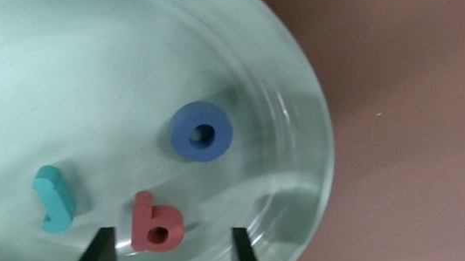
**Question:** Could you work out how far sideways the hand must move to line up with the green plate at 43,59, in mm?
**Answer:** left: 44 mm

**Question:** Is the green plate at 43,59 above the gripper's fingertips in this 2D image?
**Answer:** yes

